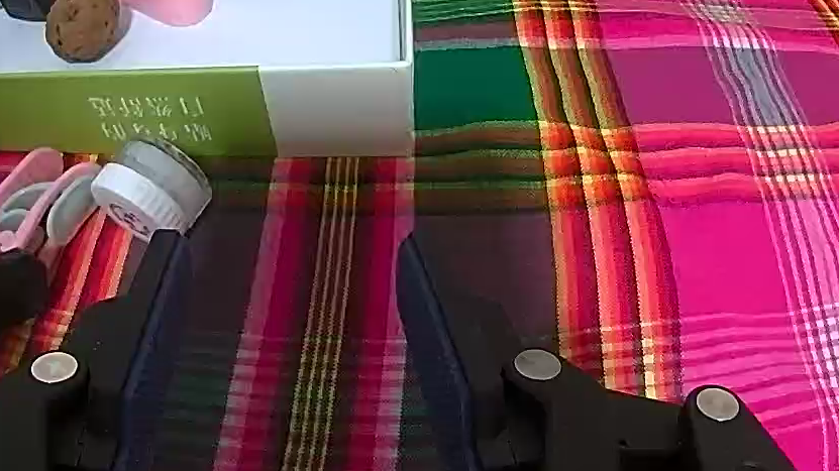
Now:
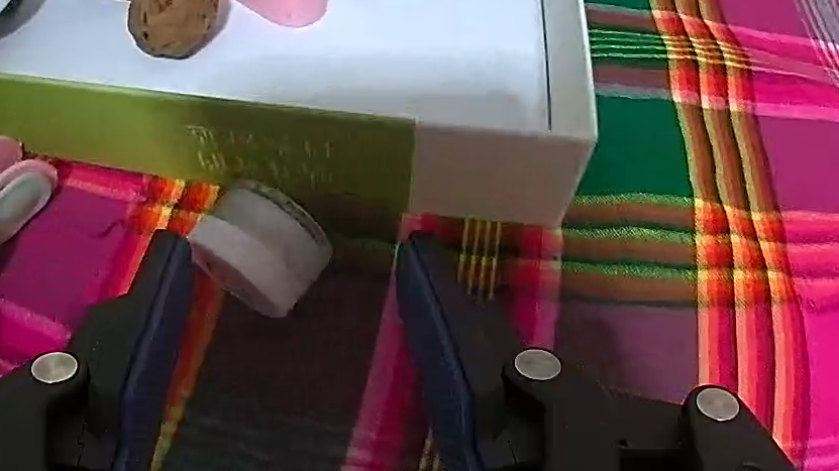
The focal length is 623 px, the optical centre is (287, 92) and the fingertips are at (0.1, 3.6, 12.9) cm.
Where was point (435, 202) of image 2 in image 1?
[297, 143]
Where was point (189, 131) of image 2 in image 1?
[91, 104]
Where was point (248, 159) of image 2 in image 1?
[142, 124]
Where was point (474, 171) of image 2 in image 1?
[319, 109]
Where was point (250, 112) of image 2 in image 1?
[132, 79]
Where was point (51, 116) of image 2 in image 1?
out of view
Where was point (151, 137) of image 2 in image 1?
[65, 117]
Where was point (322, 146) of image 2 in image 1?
[194, 103]
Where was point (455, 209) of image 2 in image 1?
[316, 148]
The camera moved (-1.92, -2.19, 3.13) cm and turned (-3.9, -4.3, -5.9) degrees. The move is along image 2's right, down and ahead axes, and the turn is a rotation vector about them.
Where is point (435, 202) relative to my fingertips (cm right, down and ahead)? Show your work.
In image 1: (297, 143)
Lens distortion: small
Corrected for the turn = (297, 143) rotated by (3.9, 4.3, 5.9) degrees = (341, 104)
Disparity in y = 104 - 202 = -98 px
Pixels from centre = 104 - 92 = 12 px
Depth = (focal length * move down - pixels from centre * move ahead) / disparity = (623 * (-2.19) - 12 * 3.13) / (-98) = (-1364.37 - 37.56) / (-98) = -1401.93 / (-98) = 14.3 cm
Right of the camera = (x - centre x) * depth / focal length = (435 - 287) * 14.3 / 623 = 3.4 cm
Down from the camera = (y - centre y) * depth / focal length = (202 - 92) * 14.3 / 623 = 2.5 cm
From the fingertips = (right, down, depth) - fingertips = (3.4, 2.5, 14.3) - (0.1, 3.6, 12.9) = (3.3, -1.1, 1.4) cm
Between the fingers? no
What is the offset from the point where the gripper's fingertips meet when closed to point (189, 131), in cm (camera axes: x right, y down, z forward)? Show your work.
In image 1: (91, 104)
Lens distortion: small
Corrected for the turn = (91, 104) rotated by (3.9, 4.3, 5.9) degrees = (143, 44)
Disparity in y = 44 - 131 = -87 px
Pixels from centre = 44 - 92 = -48 px
Depth = (focal length * move down - pixels from centre * move ahead) / disparity = (623 * (-2.19) - (-48) * 3.13) / (-87) = (-1364.37 - (-150.24)) / (-87) = -1214.13 / (-87) = 14.0 cm
Right of the camera = (x - centre x) * depth / focal length = (189 - 287) * 14.0 / 623 = -2.2 cm
Down from the camera = (y - centre y) * depth / focal length = (131 - 92) * 14.0 / 623 = 0.9 cm
From the fingertips = (right, down, depth) - fingertips = (-2.2, 0.9, 14.0) - (0.1, 3.6, 12.9) = (-2.3, -2.7, 1.1) cm
Between the fingers? no
